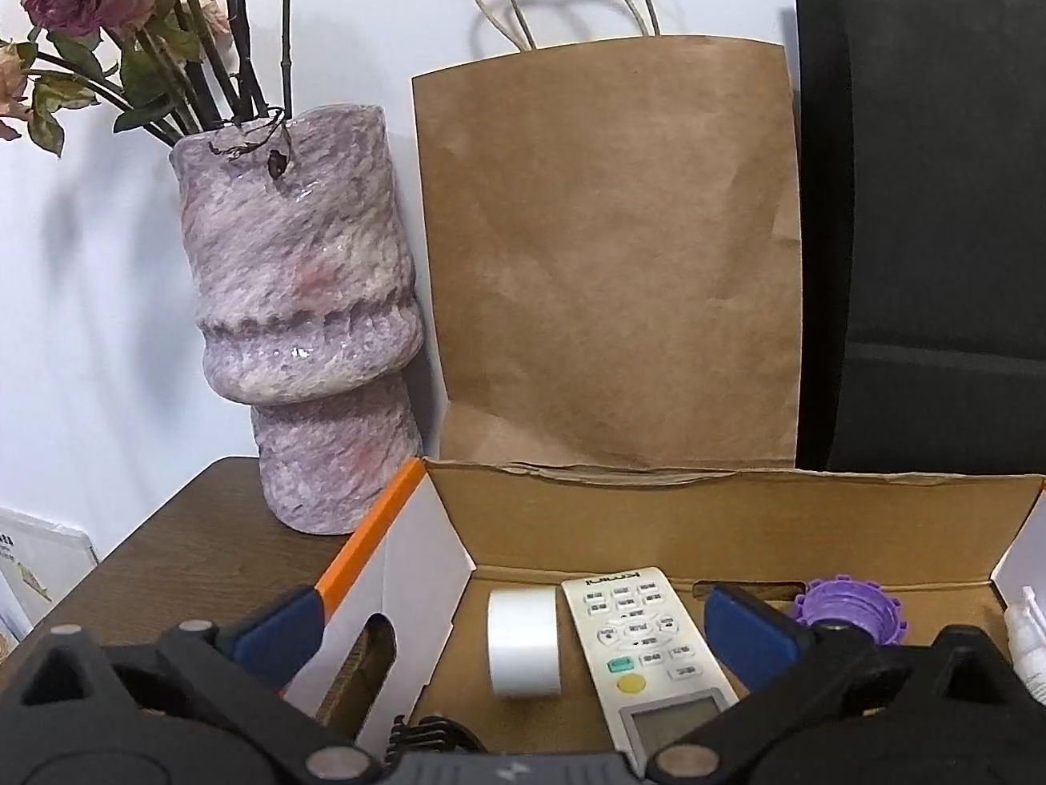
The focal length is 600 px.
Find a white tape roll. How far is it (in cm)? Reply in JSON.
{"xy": [520, 613], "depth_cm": 21.9}
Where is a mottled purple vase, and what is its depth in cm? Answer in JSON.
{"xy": [298, 259], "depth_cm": 26.8}
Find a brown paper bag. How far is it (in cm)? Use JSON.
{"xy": [609, 191], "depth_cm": 27.4}
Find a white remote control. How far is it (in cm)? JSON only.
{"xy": [659, 678], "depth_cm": 20.2}
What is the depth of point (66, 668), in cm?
7.1
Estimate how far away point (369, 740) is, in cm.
19.4
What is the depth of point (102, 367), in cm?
50.0
